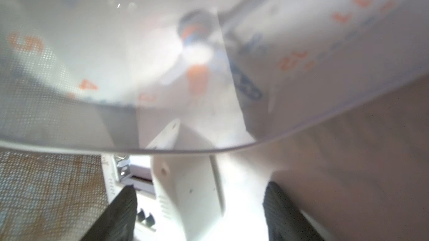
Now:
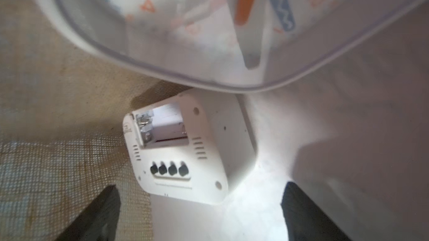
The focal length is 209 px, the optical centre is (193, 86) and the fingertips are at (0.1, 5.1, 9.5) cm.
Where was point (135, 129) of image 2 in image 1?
[111, 163]
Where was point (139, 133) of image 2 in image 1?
[116, 168]
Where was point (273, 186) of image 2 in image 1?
[241, 239]
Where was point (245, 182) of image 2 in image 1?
[210, 239]
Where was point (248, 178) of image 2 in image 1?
[214, 235]
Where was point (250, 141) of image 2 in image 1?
[218, 200]
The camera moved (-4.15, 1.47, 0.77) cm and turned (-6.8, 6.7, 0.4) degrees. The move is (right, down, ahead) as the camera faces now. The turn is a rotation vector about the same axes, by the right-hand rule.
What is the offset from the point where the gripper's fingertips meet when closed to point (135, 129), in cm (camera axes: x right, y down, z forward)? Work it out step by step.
Match in image 1: (111, 163)
Lens distortion: small
Corrected for the turn = (111, 163) rotated by (6.8, -6.7, -0.4) degrees = (85, 140)
Parallax in x = 85 − 135 = -50 px
Pixels from centre = 85 − 193 = -108 px
Depth = (focal length × move right − pixels from centre × move ahead) ÷ parallax = (209 × (-4.15) − (-108) × 0.77) ÷ (-50) = (-867.35 − (-83.16)) ÷ (-50) = -784.19 ÷ (-50) = 15.7 cm
Right of the camera ≈ -4.4 cm
Down from the camera ≈ 3.0 cm
From the fingertips = (right, down, depth) − fingertips = (-4.4, 3.0, 15.7) − (0.1, 5.1, 9.5) = (-4.5, -2.1, 6.2) cm
Between the fingers? no
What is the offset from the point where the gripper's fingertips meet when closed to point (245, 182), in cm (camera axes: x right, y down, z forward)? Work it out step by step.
Match in image 1: (210, 239)
Lens distortion: small
Corrected for the turn = (210, 239) rotated by (6.8, -6.7, -0.4) degrees = (186, 203)
Parallax in x = 186 − 245 = -59 px
Pixels from centre = 186 − 193 = -7 px
Depth = (focal length × move right − pixels from centre × move ahead) ÷ parallax = (209 × (-4.15) − (-7) × 0.77) ÷ (-59) = (-867.35 − (-5.39)) ÷ (-59) = -861.96 ÷ (-59) = 14.6 cm
Right of the camera ≈ 3.7 cm
Down from the camera ≈ 6.3 cm
From the fingertips = (right, down, depth) − fingertips = (3.7, 6.3, 14.6) − (0.1, 5.1, 9.5) = (3.6, 1.2, 5.1) cm
Between the fingers? no
